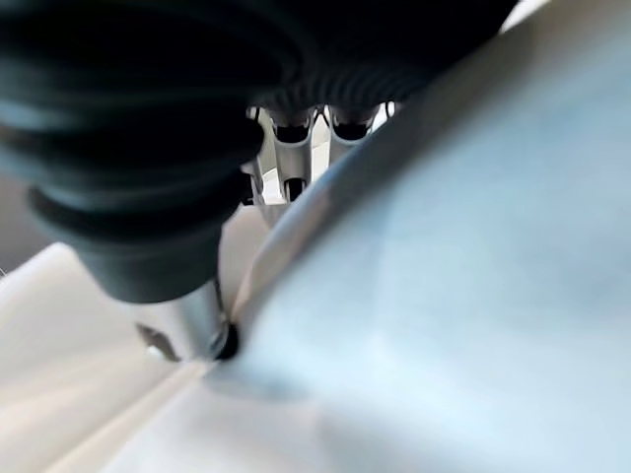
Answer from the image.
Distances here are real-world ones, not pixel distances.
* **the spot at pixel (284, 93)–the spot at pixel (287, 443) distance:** 9.0 cm
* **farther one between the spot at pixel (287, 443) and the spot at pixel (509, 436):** the spot at pixel (287, 443)
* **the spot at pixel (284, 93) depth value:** 7.1 cm
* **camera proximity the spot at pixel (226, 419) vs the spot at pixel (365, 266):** the spot at pixel (365, 266)
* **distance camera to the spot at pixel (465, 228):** 6.5 cm
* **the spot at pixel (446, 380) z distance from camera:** 6.7 cm
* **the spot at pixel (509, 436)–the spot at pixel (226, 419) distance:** 8.3 cm
